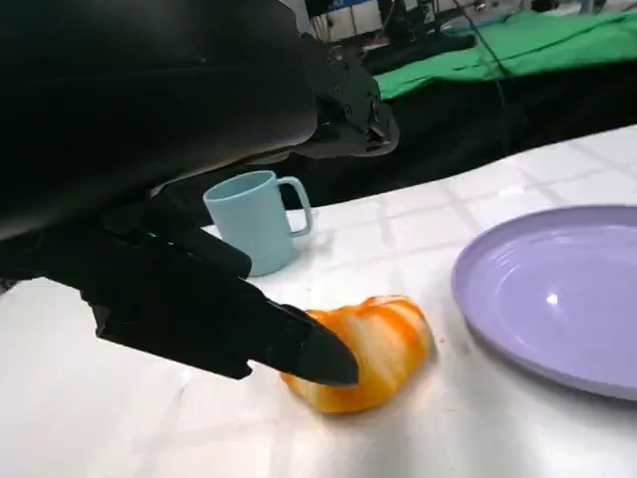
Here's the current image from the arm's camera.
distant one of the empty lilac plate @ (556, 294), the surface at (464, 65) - The surface at (464, 65).
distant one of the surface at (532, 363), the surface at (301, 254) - The surface at (301, 254).
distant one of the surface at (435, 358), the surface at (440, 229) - The surface at (440, 229).
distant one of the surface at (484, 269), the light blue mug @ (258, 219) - The light blue mug @ (258, 219).
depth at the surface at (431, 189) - 51.8 cm.
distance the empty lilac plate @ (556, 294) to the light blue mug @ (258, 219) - 26.7 cm.
